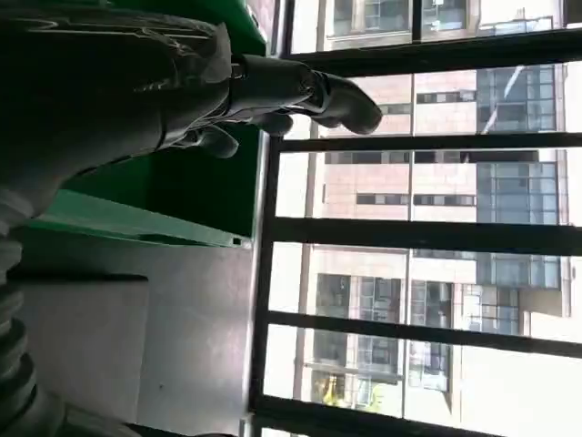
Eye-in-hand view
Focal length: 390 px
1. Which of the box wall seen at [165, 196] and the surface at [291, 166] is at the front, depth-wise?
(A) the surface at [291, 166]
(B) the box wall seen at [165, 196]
(B) the box wall seen at [165, 196]
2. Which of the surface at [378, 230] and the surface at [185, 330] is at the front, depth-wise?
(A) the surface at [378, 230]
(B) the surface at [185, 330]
(B) the surface at [185, 330]
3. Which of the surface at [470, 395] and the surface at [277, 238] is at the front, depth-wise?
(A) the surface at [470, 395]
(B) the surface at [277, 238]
(A) the surface at [470, 395]
